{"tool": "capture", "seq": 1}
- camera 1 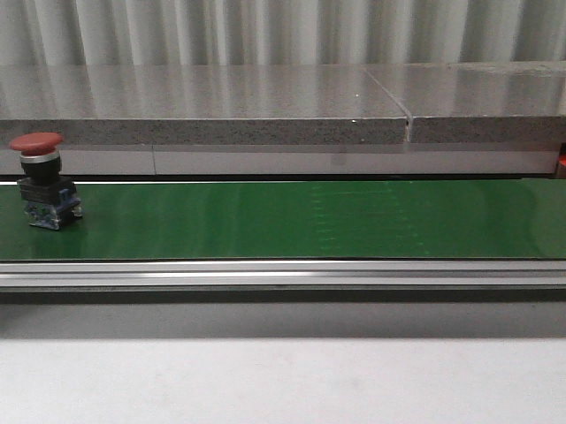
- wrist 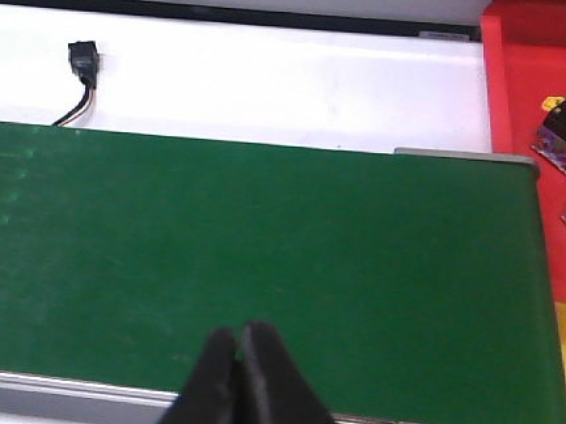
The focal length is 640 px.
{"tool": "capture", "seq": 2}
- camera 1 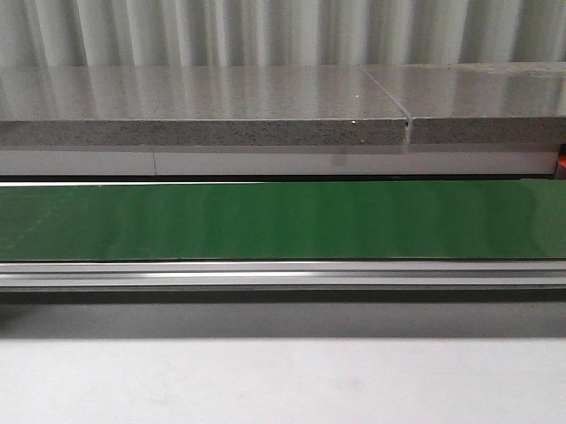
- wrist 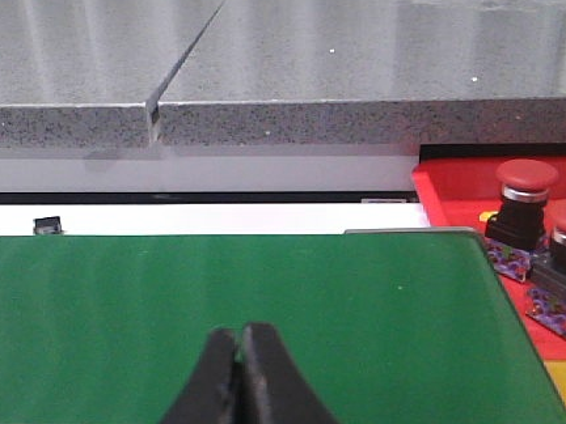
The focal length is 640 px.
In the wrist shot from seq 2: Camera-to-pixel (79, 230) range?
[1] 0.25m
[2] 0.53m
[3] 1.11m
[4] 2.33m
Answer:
2
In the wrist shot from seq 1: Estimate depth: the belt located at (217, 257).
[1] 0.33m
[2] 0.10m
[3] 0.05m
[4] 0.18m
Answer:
1
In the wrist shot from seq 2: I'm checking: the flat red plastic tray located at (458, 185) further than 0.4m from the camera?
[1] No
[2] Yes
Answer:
2
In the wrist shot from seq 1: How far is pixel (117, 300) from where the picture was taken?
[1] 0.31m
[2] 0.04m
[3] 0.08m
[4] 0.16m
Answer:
1
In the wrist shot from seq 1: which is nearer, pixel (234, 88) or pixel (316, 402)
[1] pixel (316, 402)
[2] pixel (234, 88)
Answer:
1
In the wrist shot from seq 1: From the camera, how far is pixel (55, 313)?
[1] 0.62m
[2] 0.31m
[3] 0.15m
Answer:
2
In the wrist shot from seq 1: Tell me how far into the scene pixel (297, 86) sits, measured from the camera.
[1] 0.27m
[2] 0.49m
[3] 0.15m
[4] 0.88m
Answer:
2
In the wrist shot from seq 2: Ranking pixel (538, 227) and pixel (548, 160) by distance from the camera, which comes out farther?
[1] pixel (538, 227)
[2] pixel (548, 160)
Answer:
2
